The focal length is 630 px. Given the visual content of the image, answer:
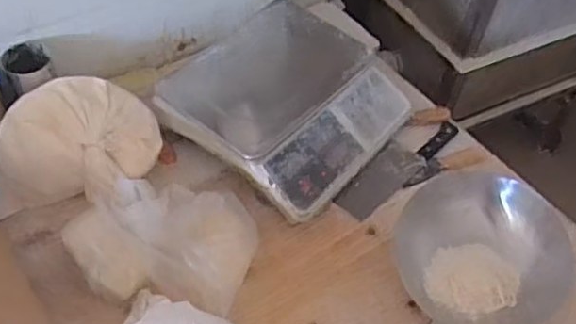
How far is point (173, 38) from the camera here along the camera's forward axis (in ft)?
3.845

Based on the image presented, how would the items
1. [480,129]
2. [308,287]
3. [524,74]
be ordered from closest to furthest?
[308,287] < [524,74] < [480,129]

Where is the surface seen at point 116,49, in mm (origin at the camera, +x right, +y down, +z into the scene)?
(-304, -200, 1111)

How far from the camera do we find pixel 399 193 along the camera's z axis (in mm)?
1026

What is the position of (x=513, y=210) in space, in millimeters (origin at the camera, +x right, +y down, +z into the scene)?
(309, 67, 872)

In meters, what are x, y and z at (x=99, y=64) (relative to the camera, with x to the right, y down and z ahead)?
(-0.331, -0.171, 1.100)

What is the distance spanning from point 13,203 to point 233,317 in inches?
15.62

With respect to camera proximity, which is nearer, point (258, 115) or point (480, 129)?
point (258, 115)

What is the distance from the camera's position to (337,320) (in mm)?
874

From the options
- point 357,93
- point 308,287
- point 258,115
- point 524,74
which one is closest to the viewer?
point 308,287

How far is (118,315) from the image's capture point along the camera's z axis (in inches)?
33.55

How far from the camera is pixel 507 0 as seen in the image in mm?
1381

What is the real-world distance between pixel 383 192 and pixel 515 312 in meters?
0.269

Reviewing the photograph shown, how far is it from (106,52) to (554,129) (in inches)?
60.20

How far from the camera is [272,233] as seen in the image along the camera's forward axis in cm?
94.8

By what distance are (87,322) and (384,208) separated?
47.5cm

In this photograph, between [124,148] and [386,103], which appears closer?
[124,148]

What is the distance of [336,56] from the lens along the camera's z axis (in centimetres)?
116.3

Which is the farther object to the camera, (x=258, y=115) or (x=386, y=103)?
(x=258, y=115)

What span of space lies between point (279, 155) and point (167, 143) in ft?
0.689

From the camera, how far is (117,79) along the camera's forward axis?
3.760ft

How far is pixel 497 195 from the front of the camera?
874 mm

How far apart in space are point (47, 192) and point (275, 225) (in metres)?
0.340
